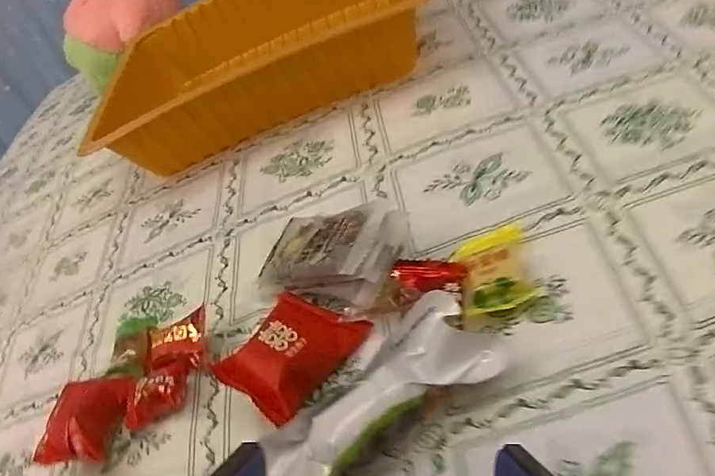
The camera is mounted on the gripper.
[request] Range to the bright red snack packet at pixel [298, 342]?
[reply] about 24.7 centimetres
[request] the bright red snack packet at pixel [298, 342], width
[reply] about 3.6 centimetres
